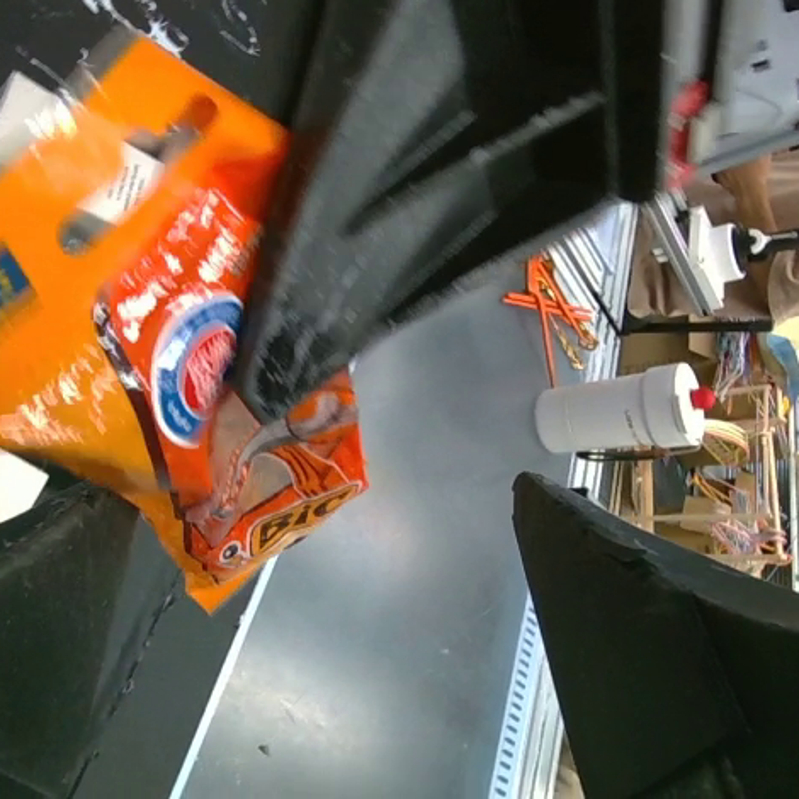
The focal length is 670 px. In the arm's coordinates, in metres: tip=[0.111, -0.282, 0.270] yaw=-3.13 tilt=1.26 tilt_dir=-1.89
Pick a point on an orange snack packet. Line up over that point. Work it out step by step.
Orange snack packet: at (87, 357)
Where the gripper would land: (328, 483)
Offset right in the image ≈ -0.068 m
Offset up in the image ≈ 0.008 m
Image right, in the arm's axes = (cos(yaw), sin(yaw)) = (cos(-3.13), sin(-3.13)) = (-1.000, -0.012)
Image up, in the arm's axes = (-sin(yaw), cos(yaw)) = (0.012, -1.000)
Move = offset right * image right + offset up * image up = -0.068 * (-1.000, -0.012) + 0.008 * (0.012, -1.000) = (0.068, -0.007) m
Target = tip + move = (0.111, -0.282) + (0.068, -0.007) = (0.179, -0.289) m
Length of the move = sqrt(0.068^2 + (-0.007)^2) = 0.068 m
Lined up to begin with (within 0.02 m)? 0.068 >= 0.02, so no
